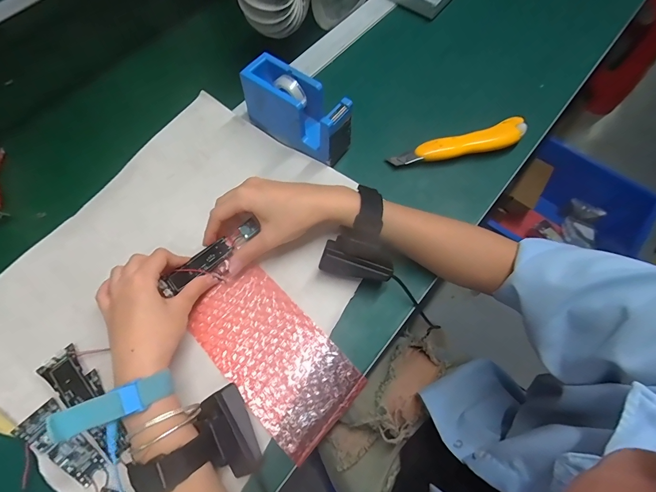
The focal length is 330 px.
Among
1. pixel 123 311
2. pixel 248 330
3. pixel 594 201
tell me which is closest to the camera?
pixel 123 311

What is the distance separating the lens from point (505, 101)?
22.59 inches

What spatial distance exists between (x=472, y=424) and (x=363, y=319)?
0.709ft

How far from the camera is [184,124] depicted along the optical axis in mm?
416

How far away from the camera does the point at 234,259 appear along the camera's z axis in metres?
0.337

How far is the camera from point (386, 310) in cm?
35.5

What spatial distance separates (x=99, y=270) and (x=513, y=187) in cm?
128.9

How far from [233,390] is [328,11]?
20.26 inches

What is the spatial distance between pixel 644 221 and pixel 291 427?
1.341m

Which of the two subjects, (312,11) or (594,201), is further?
(594,201)

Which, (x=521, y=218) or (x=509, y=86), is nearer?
(x=509, y=86)

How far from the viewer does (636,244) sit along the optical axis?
3.820ft

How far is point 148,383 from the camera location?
259mm

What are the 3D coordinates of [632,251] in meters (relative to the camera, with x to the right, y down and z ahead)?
(1.083, 0.020, 1.192)

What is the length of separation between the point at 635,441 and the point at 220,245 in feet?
1.167

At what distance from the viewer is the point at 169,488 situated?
246 mm

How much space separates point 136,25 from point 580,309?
901 mm

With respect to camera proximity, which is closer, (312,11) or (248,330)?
(248,330)

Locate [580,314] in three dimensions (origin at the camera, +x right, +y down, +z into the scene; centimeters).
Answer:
(19.9, 5.4, 26.3)

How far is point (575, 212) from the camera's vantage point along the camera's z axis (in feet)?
3.867

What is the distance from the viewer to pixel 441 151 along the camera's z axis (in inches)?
16.14

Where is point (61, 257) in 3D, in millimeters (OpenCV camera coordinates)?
(-286, 13, 359)

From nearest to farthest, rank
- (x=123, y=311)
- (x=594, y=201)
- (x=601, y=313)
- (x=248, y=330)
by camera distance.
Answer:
(x=601, y=313)
(x=123, y=311)
(x=248, y=330)
(x=594, y=201)
